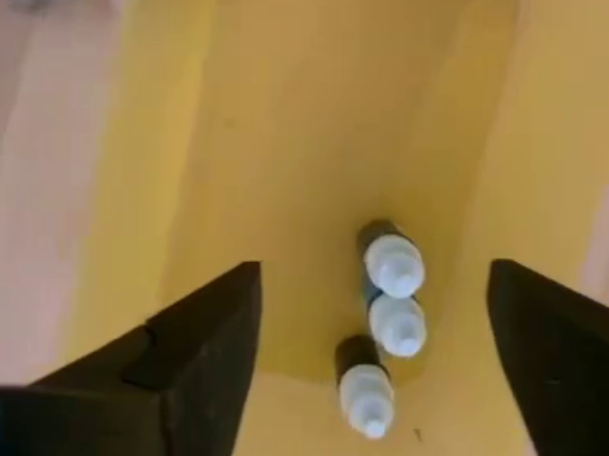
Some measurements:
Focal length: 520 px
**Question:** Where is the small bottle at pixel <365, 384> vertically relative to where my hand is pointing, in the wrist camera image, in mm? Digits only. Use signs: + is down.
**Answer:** +62

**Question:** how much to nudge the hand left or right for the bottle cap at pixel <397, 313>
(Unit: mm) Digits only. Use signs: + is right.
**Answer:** +10

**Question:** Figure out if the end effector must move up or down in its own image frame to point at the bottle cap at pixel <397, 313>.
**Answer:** down

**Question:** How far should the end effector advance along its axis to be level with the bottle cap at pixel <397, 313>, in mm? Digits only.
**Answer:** 45

